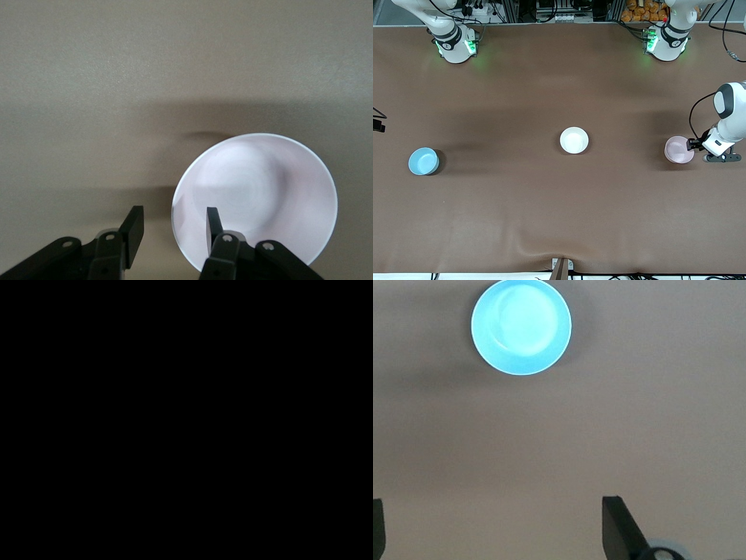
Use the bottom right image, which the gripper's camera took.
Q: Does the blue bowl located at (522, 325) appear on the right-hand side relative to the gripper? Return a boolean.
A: true
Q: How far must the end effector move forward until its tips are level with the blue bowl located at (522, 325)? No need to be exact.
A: 33 centimeters more.
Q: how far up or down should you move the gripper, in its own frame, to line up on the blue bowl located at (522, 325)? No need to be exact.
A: I'd say 8 centimeters up.
